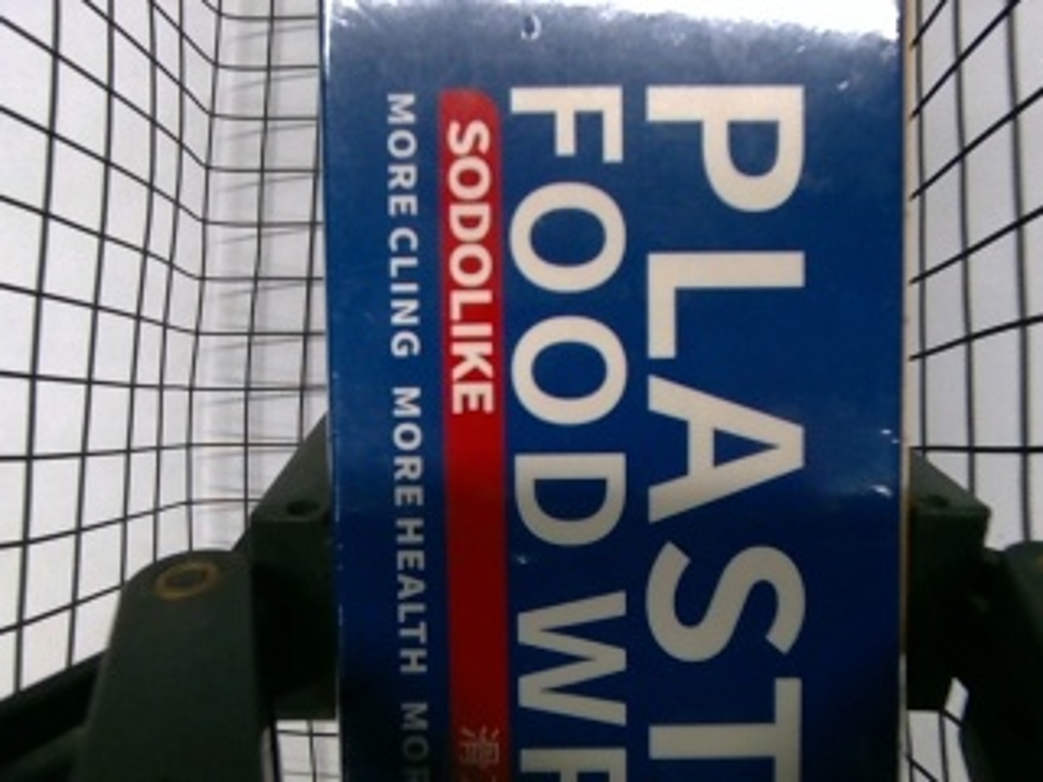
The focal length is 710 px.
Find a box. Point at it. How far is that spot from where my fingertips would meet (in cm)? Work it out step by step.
Where the fingertips would meet: pixel (582, 432), depth ≈ 11.2 cm
Box: pixel (617, 167), depth ≈ 5.4 cm
Forward = object depth − fingertip depth = 5.4 − 11.2 = -5.8 cm
Right of the fingertips ≈ -0.2 cm
Down from the fingertips ≈ -2.3 cm
Straight-line distance = √(forward² + right² + down²) = √((-5.8)² + (-0.2)² + (-2.3)²) = 6.2 cm
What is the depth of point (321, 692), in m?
0.07
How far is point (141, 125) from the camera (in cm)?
18.2
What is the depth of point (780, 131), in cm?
5.3
